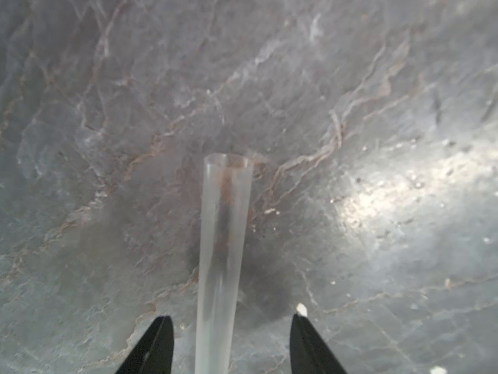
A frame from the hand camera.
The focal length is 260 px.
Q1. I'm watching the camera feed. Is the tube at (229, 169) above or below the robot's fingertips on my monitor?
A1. above

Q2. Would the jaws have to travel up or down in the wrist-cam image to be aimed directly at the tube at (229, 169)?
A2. up

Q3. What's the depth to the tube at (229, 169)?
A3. about 0.090 m

